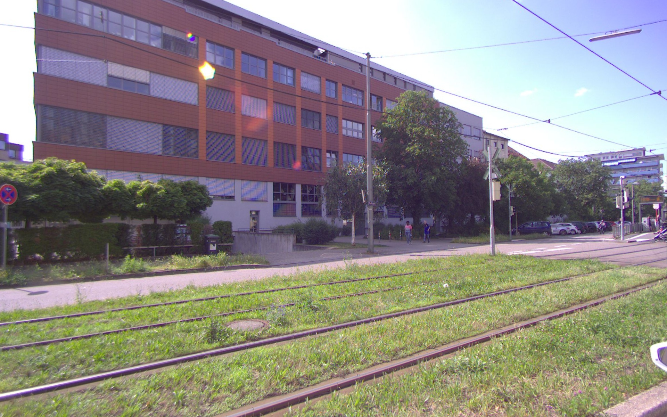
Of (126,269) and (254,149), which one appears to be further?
(254,149)

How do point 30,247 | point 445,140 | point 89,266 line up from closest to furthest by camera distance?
point 89,266, point 30,247, point 445,140

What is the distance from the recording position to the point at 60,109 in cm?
2569

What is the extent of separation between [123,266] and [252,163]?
24338mm

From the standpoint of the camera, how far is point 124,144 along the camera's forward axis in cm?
2816

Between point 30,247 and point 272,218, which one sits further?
point 272,218

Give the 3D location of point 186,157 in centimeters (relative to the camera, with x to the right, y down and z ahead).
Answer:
(-1363, -467, 3105)

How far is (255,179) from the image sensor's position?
35646mm

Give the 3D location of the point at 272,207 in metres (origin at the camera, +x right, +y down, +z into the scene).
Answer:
(-6.80, -0.38, 36.79)

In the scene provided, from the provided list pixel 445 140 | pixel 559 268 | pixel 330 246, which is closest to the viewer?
pixel 559 268

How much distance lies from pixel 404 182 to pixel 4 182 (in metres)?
25.4

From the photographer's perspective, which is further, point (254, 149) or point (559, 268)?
point (254, 149)

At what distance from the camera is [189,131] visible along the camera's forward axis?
31518 millimetres

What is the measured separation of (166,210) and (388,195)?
1967cm

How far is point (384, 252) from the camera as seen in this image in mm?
17419

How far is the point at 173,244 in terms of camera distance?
52.7ft

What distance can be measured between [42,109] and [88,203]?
1730 cm

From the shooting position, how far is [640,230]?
97.2ft

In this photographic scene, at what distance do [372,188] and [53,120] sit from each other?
78.8 feet

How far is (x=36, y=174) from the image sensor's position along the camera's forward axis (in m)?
12.9

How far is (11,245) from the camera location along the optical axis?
12.9 meters

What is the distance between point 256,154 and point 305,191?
7.05 m

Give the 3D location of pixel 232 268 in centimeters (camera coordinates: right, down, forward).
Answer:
(-368, 197, 1214)
